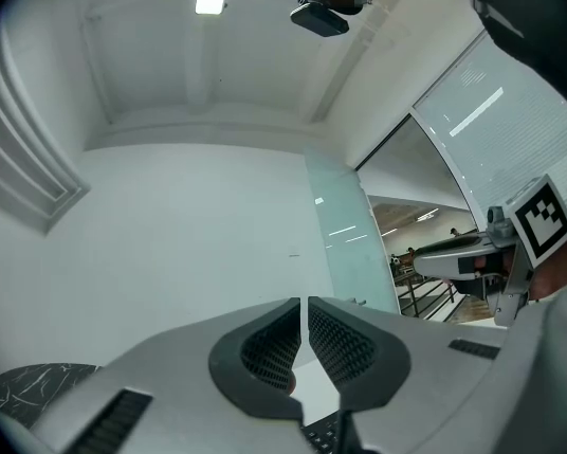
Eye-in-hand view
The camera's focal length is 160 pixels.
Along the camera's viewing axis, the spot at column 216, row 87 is 1.6 m out.
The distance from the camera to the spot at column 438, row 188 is 2.7 m.
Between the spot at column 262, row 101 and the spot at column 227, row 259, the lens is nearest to the spot at column 227, row 259.
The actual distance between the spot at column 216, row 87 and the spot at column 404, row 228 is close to 7.3 m.
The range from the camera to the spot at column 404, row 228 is 5.5 m.
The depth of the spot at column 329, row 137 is 2.2 m.
